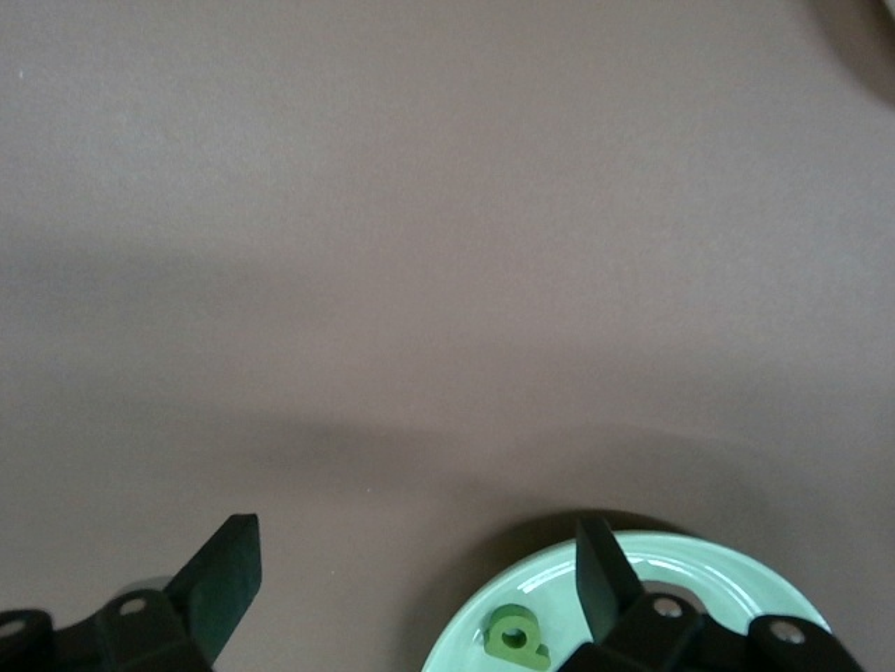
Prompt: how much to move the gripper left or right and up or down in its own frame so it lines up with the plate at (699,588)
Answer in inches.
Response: Right 5.0 in and down 2.4 in.

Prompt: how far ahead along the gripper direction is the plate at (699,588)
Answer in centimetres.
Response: 8.2 cm.

